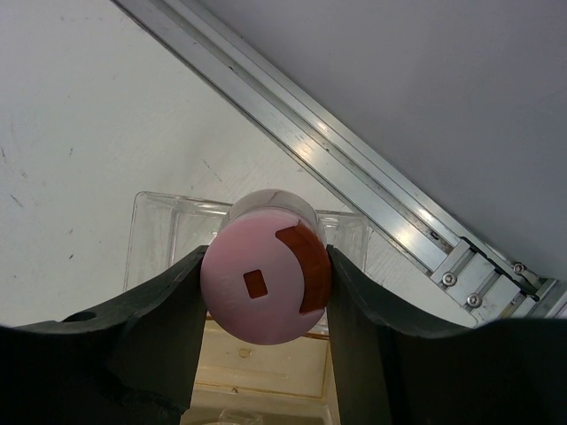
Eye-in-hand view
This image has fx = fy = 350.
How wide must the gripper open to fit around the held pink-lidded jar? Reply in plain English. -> Just about 4.6cm.
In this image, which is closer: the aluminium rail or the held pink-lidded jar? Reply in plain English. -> I'd say the held pink-lidded jar.
